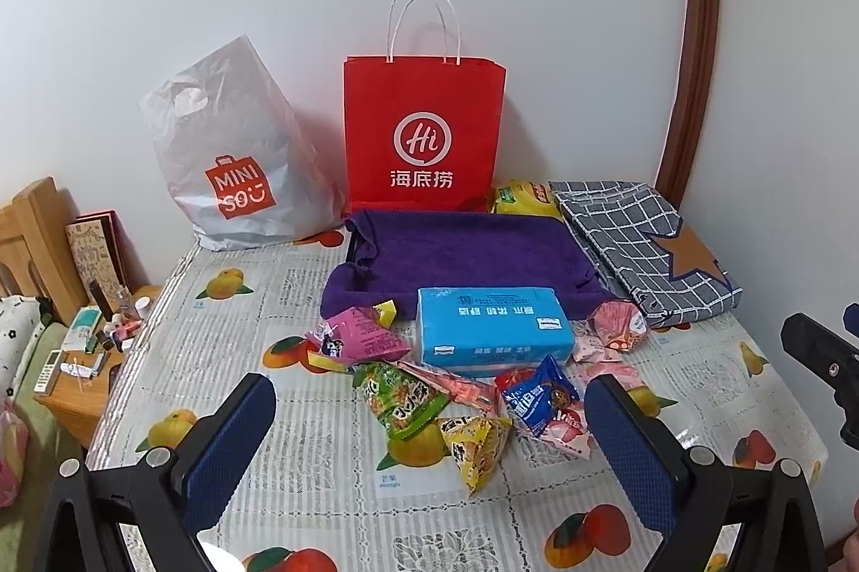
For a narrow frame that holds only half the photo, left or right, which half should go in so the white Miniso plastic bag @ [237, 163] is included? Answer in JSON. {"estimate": "left"}
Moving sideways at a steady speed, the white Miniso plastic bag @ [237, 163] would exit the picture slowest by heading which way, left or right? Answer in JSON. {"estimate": "right"}
